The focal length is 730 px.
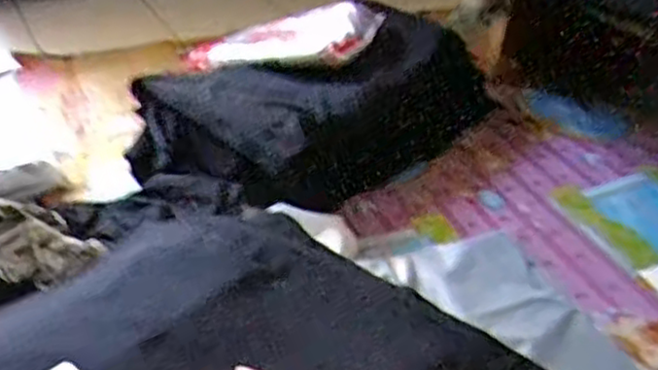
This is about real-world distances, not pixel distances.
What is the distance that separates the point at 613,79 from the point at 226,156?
68.3 centimetres

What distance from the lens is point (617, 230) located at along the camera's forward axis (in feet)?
3.785

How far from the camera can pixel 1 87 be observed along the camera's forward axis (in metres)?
1.393

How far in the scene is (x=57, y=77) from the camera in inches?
58.46

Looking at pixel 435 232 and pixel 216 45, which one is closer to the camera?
pixel 435 232

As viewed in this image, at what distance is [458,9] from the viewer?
4.961 feet

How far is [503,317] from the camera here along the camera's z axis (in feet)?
3.126

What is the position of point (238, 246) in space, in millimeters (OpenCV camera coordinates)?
(-72, 49, 578)

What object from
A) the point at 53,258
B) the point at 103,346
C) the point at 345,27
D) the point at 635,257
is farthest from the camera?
the point at 345,27

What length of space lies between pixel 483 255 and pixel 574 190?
0.307 meters

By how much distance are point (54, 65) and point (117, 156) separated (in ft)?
1.386

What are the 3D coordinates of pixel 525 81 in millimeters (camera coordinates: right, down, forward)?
(392, -208, 1500)

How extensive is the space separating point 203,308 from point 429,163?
31.23 inches

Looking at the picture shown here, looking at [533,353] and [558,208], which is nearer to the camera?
[533,353]

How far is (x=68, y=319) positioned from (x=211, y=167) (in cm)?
65.1

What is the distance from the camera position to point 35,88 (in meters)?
1.427

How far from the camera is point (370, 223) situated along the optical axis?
3.739 feet

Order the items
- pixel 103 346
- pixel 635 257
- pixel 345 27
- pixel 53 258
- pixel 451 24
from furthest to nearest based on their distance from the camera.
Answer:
1. pixel 451 24
2. pixel 345 27
3. pixel 635 257
4. pixel 53 258
5. pixel 103 346

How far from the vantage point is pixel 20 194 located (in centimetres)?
106.9

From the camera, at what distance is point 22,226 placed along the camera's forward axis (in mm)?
853

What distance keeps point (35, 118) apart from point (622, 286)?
1.025 meters

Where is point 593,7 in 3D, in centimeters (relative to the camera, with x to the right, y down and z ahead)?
(44.9, -30.4, 128.7)

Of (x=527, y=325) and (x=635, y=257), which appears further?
(x=635, y=257)
